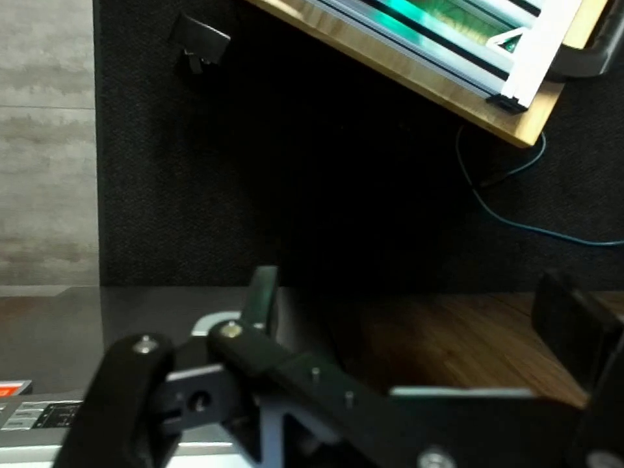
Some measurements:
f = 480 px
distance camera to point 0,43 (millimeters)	1128
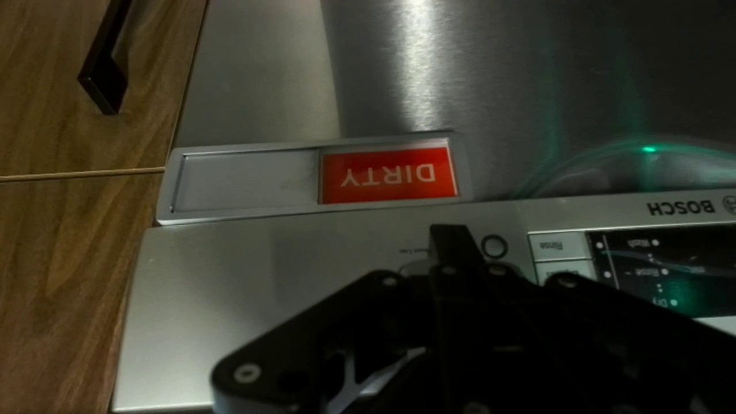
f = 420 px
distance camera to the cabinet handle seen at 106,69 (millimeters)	291
